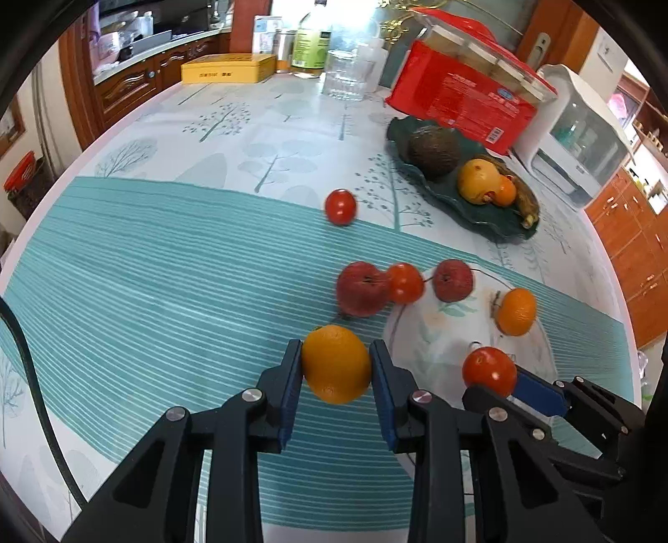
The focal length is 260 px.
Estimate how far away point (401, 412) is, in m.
0.07
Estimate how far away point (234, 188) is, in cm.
20.6
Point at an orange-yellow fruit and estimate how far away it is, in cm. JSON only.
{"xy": [335, 357], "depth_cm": 10.3}
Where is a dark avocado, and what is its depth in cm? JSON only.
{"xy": [432, 145], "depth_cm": 22.2}
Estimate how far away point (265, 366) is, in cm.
14.1
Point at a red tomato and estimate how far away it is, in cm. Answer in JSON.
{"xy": [407, 285], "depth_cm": 16.4}
